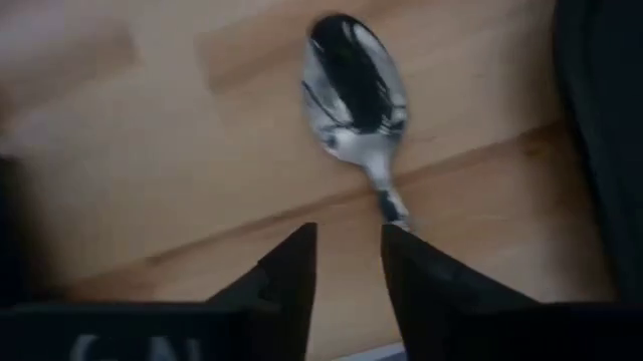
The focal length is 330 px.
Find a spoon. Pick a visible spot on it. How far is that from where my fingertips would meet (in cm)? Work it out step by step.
Where the fingertips would meet: at (353, 240), depth ≈ 11.0 cm
Spoon: at (352, 84), depth ≈ 12.9 cm
Forward = object depth − fingertip depth = 12.9 − 11.0 = 1.9 cm
Right of the fingertips ≈ 0.1 cm
Down from the fingertips ≈ -5.8 cm
Total distance = √(forward² + right² + down²) = √(1.9² + 0.1² + (-5.8)²) = 6.1 cm
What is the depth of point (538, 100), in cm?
14.4
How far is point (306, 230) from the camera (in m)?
0.10
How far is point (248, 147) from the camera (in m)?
0.16
